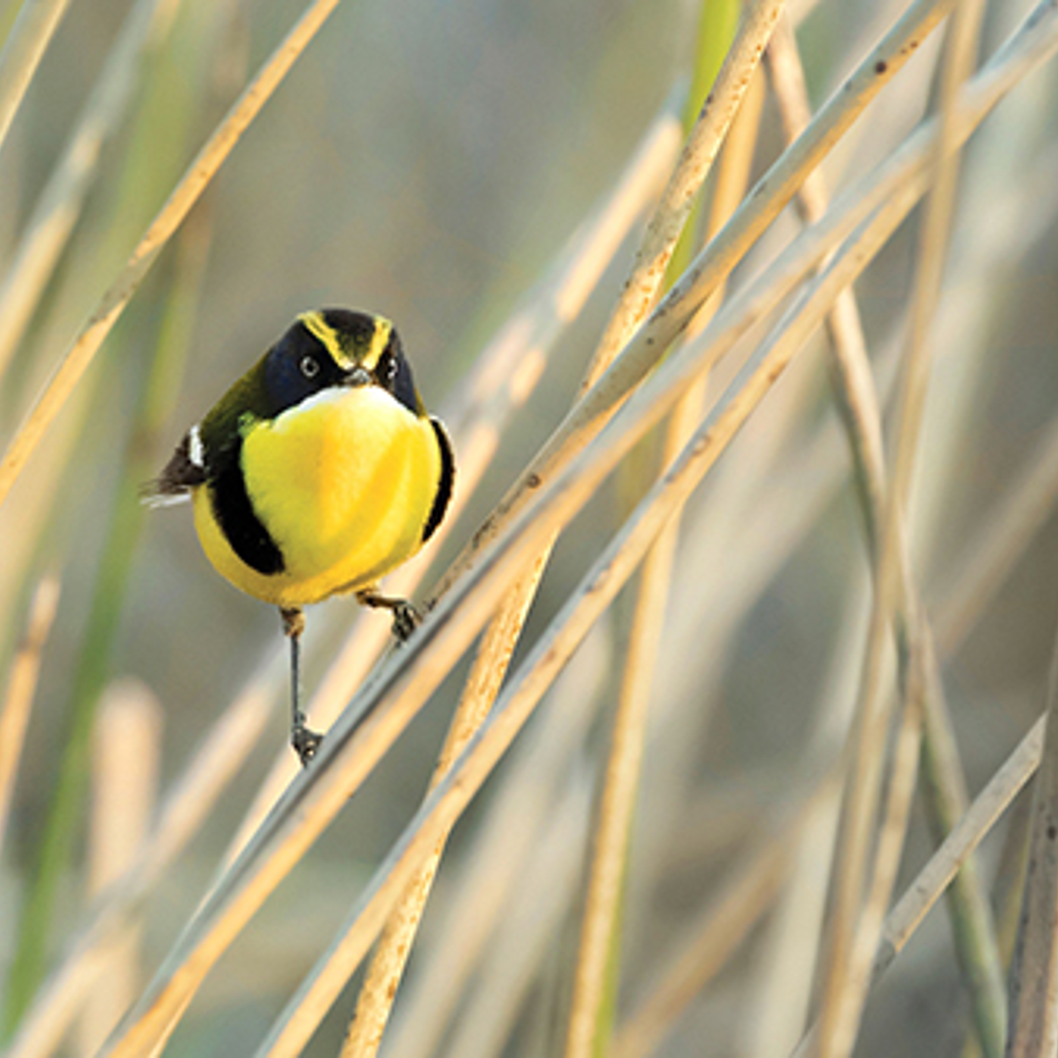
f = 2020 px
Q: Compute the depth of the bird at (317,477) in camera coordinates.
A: 32.2 centimetres
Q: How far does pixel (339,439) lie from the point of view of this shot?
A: 32.3 centimetres
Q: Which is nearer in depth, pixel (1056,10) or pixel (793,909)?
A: Pixel (1056,10)
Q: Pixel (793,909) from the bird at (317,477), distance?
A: 12.0 centimetres
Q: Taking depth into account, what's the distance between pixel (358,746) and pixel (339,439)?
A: 9.3 centimetres
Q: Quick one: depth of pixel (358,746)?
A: 23.9 centimetres
